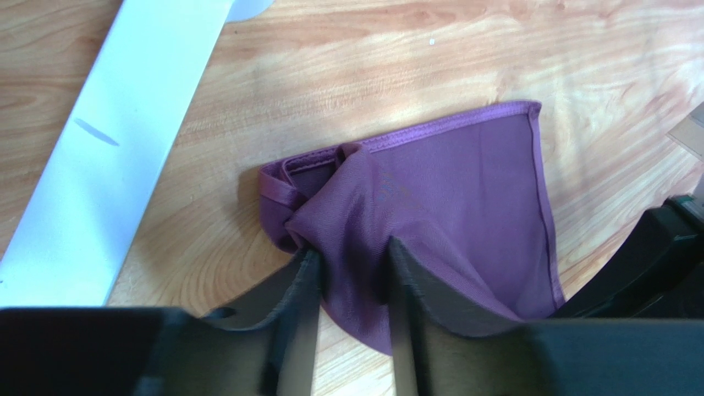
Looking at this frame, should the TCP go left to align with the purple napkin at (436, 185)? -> No.
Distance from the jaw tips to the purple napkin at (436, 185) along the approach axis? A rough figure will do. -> 6 cm.
